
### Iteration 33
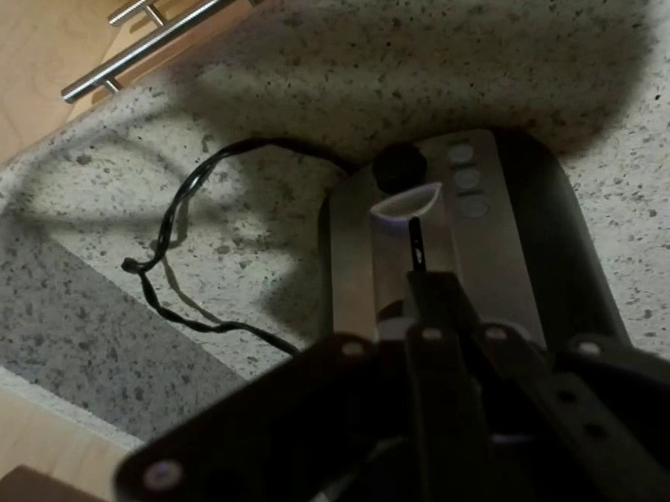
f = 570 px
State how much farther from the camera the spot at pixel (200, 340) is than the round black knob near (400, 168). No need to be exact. 197 mm.
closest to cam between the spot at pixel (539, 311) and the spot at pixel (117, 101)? The spot at pixel (539, 311).

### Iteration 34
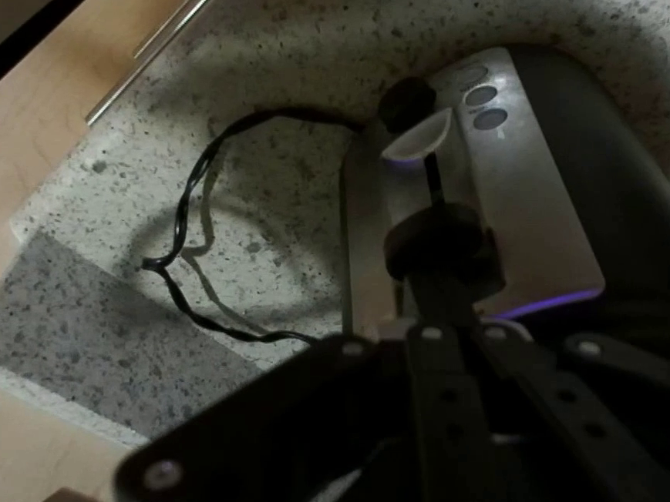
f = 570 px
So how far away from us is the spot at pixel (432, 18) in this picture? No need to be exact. 287 mm.
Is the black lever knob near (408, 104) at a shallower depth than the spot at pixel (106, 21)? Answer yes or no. Yes.
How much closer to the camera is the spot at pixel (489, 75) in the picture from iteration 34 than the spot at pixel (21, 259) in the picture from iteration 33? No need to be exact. 114 mm.
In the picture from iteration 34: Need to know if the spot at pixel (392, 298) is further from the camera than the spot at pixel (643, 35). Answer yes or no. No.
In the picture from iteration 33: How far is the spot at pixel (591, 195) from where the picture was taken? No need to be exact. 371 mm.
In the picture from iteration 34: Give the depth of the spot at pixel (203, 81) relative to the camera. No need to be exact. 310 mm.
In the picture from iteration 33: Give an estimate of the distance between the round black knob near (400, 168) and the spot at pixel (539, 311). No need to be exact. 106 mm.
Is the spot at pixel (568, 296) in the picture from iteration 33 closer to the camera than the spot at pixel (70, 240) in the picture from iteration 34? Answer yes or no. Yes.
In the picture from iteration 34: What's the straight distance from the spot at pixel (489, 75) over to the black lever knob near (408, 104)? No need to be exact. 38 mm.
